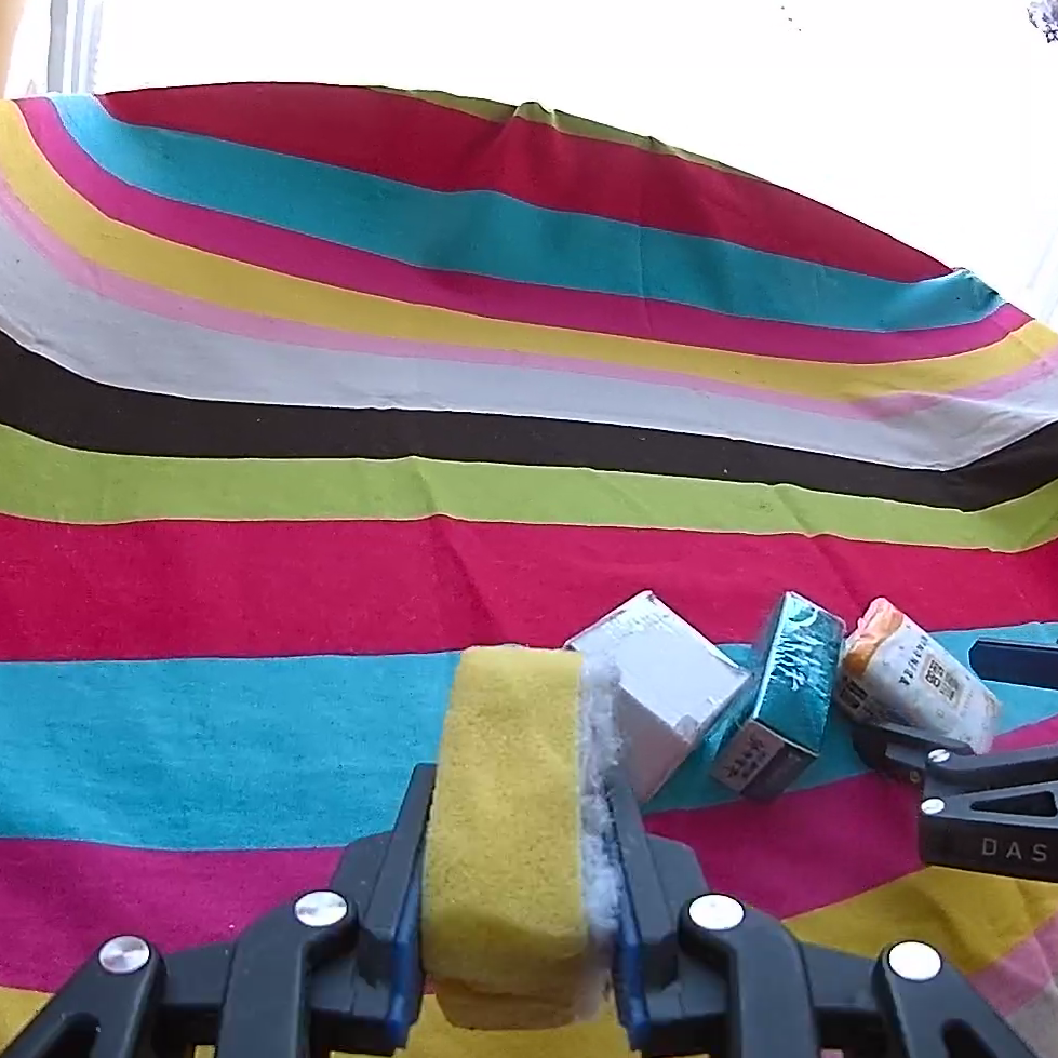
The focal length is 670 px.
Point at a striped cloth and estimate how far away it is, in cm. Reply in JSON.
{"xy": [131, 447], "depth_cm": 24.4}
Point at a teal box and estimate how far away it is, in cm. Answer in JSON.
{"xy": [779, 736], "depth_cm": 18.2}
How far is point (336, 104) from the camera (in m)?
0.342
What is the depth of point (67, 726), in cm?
16.5
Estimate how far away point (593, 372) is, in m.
0.383
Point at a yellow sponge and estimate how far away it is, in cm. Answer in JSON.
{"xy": [509, 955], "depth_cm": 8.2}
